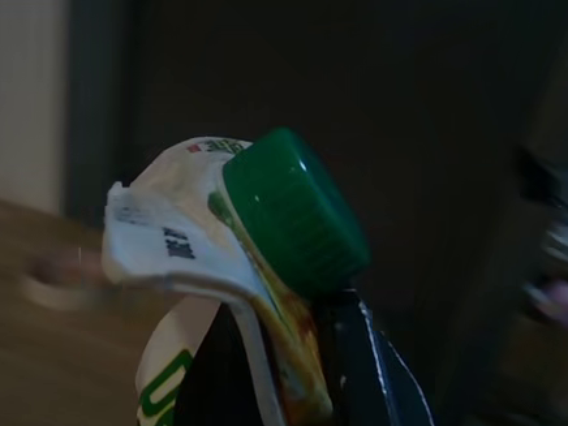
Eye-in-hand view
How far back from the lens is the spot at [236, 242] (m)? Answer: 0.074 meters
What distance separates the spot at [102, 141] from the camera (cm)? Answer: 80.3 centimeters
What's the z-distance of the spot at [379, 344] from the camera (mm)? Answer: 73 millimeters
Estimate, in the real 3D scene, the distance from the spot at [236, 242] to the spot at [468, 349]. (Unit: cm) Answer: 83.5 centimeters
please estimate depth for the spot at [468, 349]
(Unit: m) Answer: 0.829 meters
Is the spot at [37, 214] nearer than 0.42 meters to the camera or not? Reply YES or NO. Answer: NO
